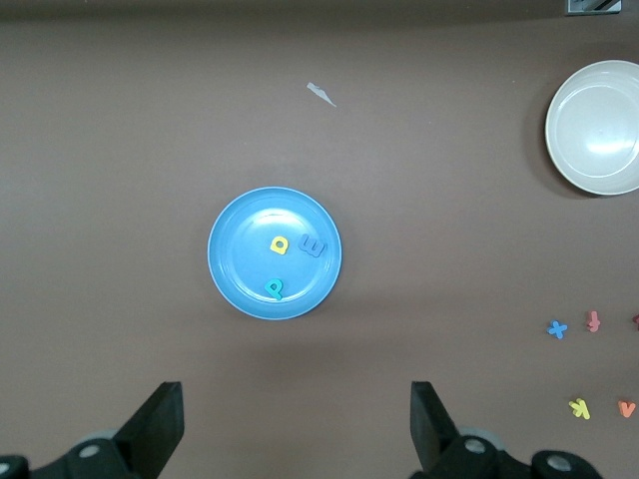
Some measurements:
What's the distance from my viewpoint to point (x=533, y=69) (meters)?
Answer: 0.585 m
Work out how far point (x=26, y=92) is from the blue plate @ (x=245, y=269). In meters, please.
Answer: 0.420 m
From the camera, how far is point (x=429, y=176) (meters)?
Answer: 0.592 m
